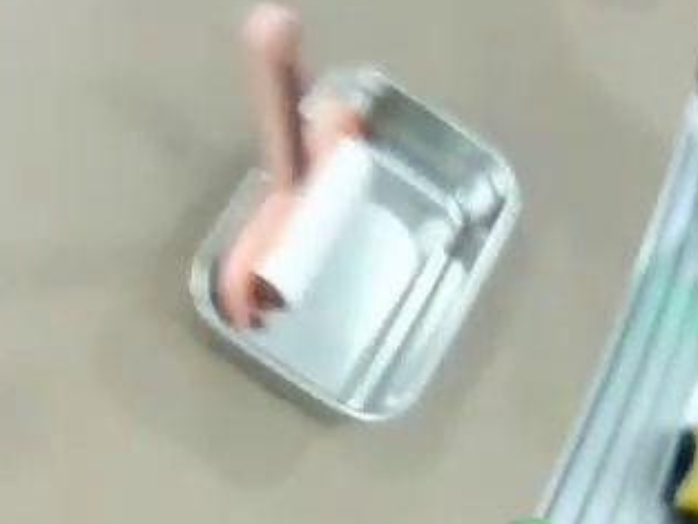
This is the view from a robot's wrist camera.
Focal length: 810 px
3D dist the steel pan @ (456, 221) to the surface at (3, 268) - 27 cm
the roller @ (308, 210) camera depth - 42 cm
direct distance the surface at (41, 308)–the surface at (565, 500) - 44 cm
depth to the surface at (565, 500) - 63 cm
